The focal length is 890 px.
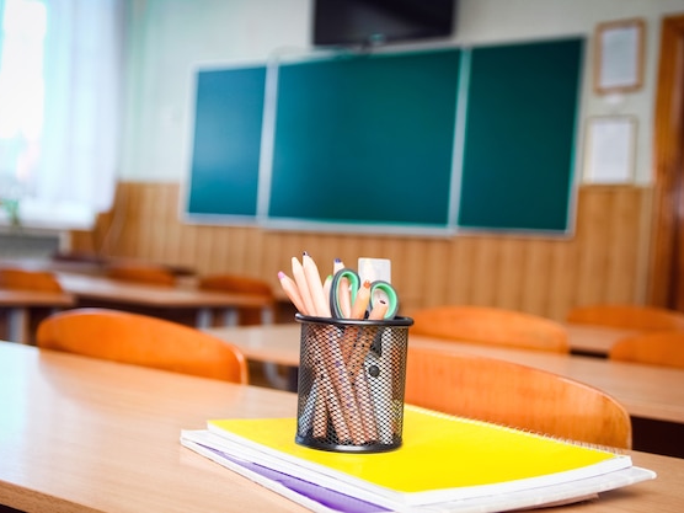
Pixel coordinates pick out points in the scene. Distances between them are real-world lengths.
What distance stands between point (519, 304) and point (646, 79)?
1.49m

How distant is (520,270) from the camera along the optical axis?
17.8 ft

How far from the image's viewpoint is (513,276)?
545 cm

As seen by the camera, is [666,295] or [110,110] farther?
[110,110]

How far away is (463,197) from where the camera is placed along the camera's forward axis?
5539 mm

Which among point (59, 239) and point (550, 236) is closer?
point (550, 236)

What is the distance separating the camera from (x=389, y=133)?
5865 mm

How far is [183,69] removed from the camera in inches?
277

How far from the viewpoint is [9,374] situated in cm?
128

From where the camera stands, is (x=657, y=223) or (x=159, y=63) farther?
(x=159, y=63)

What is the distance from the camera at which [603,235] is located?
16.9 ft

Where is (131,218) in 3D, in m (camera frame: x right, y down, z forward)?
(-1.74, -0.31, 7.31)

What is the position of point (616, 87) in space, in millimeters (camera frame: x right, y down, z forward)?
(1572, -964, 5118)

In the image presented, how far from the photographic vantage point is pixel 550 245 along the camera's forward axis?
5293mm

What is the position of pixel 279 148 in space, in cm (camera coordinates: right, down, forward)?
(-45, -78, 637)

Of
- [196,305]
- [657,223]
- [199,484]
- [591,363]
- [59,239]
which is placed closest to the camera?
[199,484]

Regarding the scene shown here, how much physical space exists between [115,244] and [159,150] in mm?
876

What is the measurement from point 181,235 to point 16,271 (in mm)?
3248

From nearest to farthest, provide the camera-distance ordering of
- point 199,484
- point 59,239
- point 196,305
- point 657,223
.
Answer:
point 199,484 < point 196,305 < point 657,223 < point 59,239

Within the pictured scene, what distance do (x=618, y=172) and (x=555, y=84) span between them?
65 centimetres

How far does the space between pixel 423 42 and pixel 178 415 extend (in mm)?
5033

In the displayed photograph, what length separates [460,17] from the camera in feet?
18.6

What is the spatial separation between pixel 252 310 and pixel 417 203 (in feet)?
5.68
